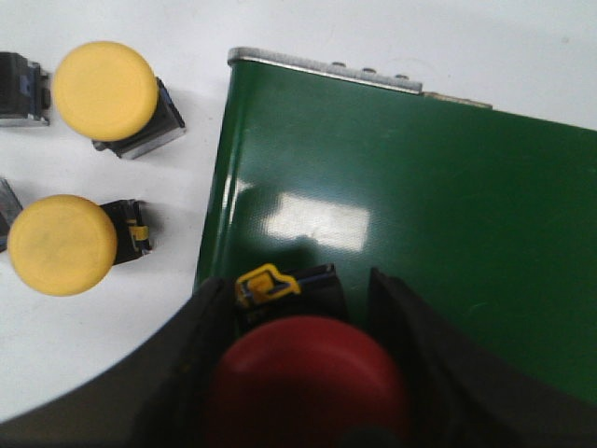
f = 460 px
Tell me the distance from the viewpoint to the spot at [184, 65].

about 25.2cm

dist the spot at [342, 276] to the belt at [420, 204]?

about 4.5cm

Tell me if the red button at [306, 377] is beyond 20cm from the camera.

no

